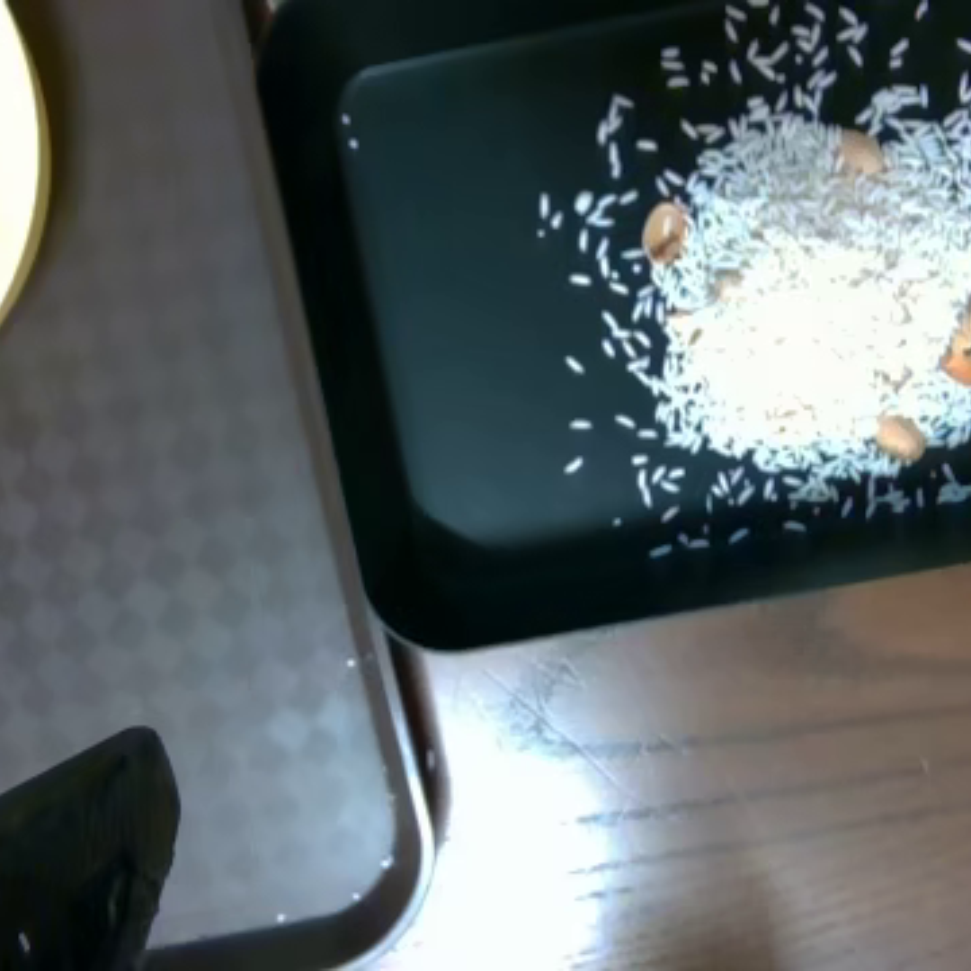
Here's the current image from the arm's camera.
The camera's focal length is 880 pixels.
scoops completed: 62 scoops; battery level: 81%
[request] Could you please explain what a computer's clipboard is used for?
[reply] It temporarily holds copied or cut content so that it can be pasted elsewhere.
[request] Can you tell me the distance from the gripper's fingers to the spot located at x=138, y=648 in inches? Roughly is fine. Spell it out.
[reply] ten inches
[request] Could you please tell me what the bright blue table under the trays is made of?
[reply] The table isn't bright blue; it is brown and looks like wood, with dark grain lines.
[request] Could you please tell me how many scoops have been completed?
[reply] 62 scoops have been completed.
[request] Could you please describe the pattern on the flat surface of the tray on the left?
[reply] It has a faint checkered pattern of diamond-like shapes.
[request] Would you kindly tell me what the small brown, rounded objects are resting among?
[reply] They are resting among a pile of white, rice-like grains.
